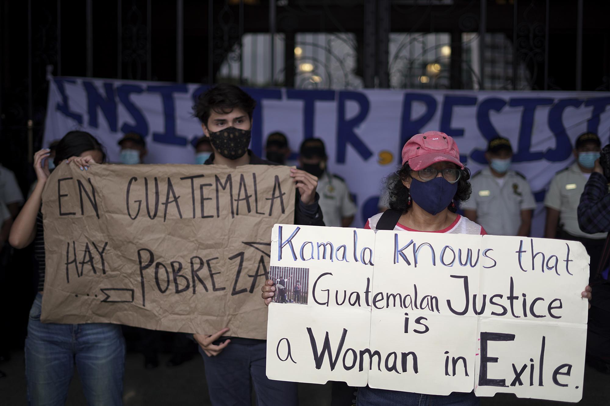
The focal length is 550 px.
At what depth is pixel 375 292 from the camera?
1.94 metres

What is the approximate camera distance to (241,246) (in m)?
2.38

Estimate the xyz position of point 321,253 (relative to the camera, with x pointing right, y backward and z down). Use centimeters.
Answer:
(6, -198, 18)

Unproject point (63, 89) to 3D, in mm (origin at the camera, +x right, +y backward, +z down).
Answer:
(-2091, -4781, -988)

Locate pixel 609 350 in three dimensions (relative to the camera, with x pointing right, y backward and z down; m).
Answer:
(1.22, -2.21, 0.59)

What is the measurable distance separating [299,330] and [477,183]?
3201mm

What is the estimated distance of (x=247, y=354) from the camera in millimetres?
2311

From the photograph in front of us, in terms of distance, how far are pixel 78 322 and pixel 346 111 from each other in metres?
3.09

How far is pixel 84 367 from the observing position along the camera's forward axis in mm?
2389

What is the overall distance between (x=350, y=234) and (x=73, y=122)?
3.65 metres

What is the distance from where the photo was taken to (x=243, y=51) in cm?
543

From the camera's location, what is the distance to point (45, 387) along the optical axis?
2344mm

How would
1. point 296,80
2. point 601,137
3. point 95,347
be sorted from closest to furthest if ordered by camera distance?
point 95,347 → point 601,137 → point 296,80

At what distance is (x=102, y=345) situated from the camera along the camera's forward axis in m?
2.42

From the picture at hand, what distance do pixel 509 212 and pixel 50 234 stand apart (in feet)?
11.9

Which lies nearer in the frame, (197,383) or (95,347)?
(95,347)

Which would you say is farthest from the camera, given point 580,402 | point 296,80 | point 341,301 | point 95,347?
point 296,80

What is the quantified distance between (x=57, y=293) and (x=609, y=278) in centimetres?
234

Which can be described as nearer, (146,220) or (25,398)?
(146,220)

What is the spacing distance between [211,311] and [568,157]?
3665 mm

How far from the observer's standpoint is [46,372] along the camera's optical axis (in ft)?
7.68

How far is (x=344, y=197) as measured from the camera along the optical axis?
4.77 metres

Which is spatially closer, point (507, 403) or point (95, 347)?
point (95, 347)
